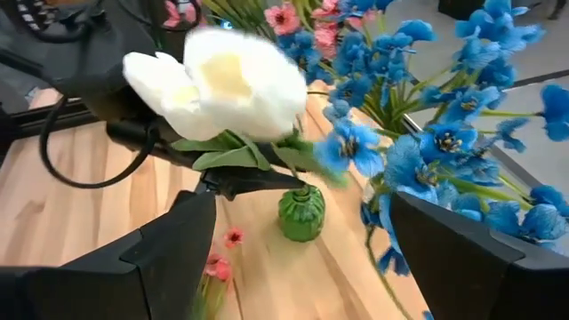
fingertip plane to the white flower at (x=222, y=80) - 6.7 cm
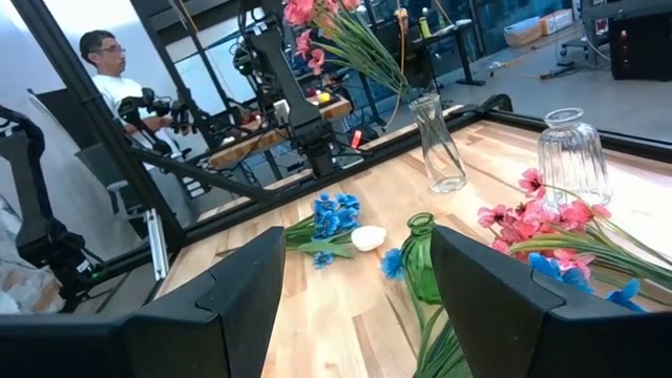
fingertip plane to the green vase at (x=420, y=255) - 18.1 cm
